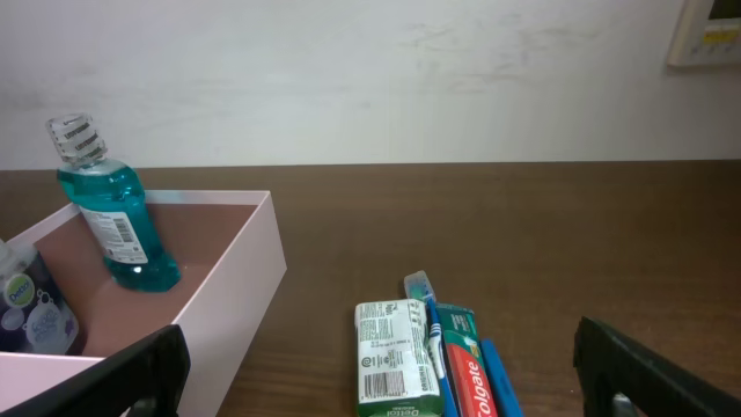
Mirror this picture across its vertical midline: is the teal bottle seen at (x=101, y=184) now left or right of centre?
Right.
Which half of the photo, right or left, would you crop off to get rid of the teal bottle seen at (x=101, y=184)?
Left.
